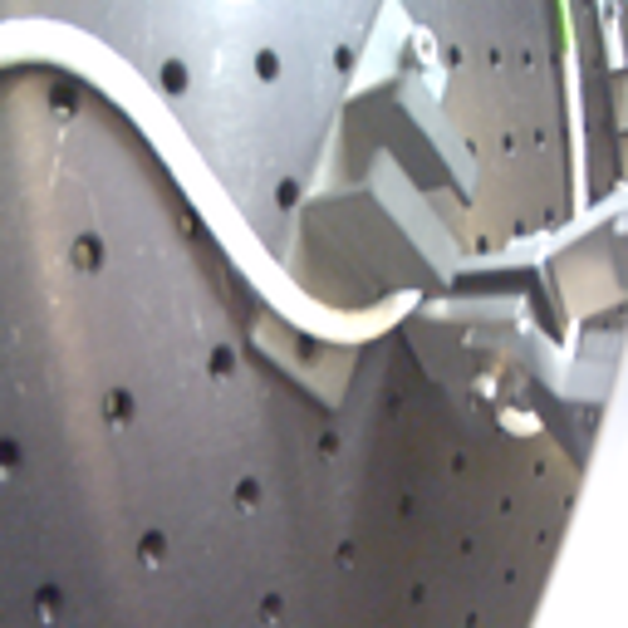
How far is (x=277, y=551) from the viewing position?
123mm

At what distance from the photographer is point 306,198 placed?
0.122 metres

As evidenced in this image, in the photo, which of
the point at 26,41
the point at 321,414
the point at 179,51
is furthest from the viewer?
the point at 321,414

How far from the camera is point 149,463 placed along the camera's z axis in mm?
104

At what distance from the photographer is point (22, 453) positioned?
88 mm

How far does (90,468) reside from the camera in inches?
3.80

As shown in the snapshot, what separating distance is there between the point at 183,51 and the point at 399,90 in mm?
48

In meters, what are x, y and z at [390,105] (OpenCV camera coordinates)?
(0.016, -0.036, 0.112)

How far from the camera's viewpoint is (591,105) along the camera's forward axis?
22.7cm

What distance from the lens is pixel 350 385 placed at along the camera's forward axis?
0.447 feet

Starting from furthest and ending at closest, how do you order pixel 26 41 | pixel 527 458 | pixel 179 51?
pixel 527 458
pixel 179 51
pixel 26 41

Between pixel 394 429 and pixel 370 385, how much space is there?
1.4cm

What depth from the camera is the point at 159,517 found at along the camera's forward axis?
0.105 m

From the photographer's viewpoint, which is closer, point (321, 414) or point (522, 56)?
point (321, 414)

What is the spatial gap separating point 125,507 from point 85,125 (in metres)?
0.060

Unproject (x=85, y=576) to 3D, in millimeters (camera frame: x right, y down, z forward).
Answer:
(-49, 41, 95)

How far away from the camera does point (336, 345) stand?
12.9 cm

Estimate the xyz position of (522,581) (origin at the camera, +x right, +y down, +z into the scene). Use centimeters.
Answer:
(8.5, 8.3, 19.4)

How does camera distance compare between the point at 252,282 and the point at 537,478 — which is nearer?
the point at 252,282

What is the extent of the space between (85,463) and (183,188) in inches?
1.88

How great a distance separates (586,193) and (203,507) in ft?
0.668
